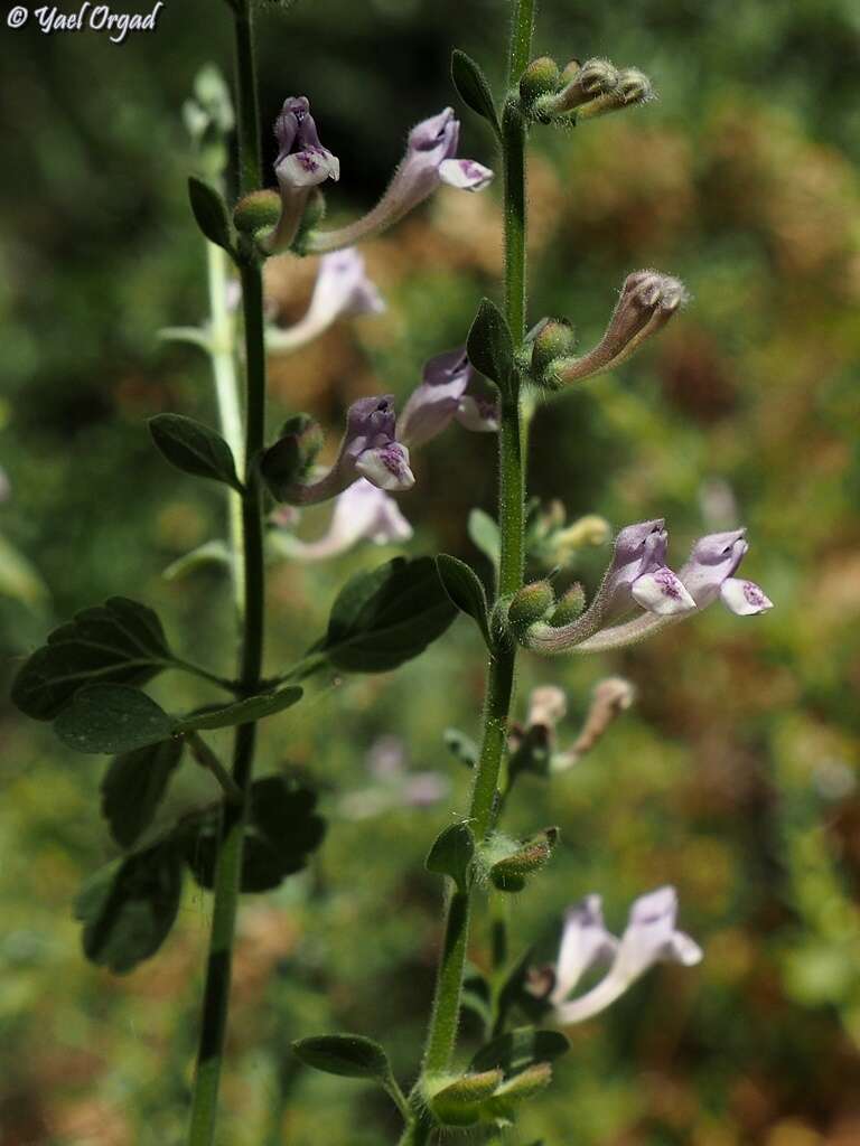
[request] Does the dried flower bud at pixel x=623, y=327 sit beyond the 0.084 m mark from the camera?
[reply] Yes.
[request] Quick one: depth of the pale purple flower at pixel x=699, y=586? (in meters) Reply in plain English.
[reply] Measured from the camera, the pale purple flower at pixel x=699, y=586 is 0.188 m away.
[request] What is the distance between the camera and the plant leaf at pixel x=92, y=656? (in meters) Reply in plain English.
[reply] The distance from the camera to the plant leaf at pixel x=92, y=656 is 0.201 m.
[request] Could you estimate how far the spot at x=168, y=865 is from the camera? (in meters) Reply in plain English.
[reply] In this image, the depth of the spot at x=168, y=865 is roughly 0.214 m.
[request] Tell me the distance from the viewpoint to the spot at x=356, y=604. (in meters) Reply in plain English.
[reply] The depth at the spot at x=356, y=604 is 0.205 m.
